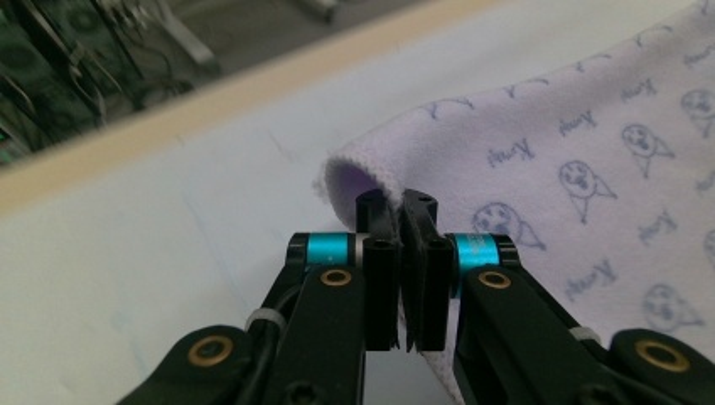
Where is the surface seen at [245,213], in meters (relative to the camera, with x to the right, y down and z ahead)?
(-0.070, 0.007, 0.227)

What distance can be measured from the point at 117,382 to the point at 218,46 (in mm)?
1594

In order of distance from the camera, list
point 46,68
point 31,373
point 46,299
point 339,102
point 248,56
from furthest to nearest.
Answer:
point 248,56 → point 46,68 → point 339,102 → point 46,299 → point 31,373

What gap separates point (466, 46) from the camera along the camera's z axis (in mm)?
321

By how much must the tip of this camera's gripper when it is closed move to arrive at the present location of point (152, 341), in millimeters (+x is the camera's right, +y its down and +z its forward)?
(-113, 63, 70)

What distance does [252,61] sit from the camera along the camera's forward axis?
4.726ft

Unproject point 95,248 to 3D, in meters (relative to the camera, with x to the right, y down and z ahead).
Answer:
(-0.157, 0.028, 0.217)

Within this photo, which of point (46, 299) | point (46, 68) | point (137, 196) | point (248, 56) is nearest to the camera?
point (46, 299)

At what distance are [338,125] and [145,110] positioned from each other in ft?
4.207

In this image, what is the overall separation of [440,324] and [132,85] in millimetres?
1617

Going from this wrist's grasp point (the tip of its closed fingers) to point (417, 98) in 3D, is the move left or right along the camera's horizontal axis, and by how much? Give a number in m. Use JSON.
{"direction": "right", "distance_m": 0.036}

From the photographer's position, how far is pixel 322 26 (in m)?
1.565

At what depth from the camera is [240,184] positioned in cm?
24.0

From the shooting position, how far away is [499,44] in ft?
1.050

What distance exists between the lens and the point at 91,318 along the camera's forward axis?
19.2cm

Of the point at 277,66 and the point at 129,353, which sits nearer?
the point at 129,353

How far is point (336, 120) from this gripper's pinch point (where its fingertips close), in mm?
174

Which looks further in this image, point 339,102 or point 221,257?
point 339,102

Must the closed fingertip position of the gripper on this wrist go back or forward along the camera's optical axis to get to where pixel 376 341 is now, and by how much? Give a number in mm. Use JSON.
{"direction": "back", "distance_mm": 31}

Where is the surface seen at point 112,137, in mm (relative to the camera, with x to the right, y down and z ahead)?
(-188, -50, 278)

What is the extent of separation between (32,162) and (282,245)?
206mm

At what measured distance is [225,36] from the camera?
155.2cm

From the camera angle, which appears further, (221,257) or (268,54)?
(268,54)

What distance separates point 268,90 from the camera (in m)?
0.297

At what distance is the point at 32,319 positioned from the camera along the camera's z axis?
0.635ft

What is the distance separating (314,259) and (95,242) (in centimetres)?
20.1
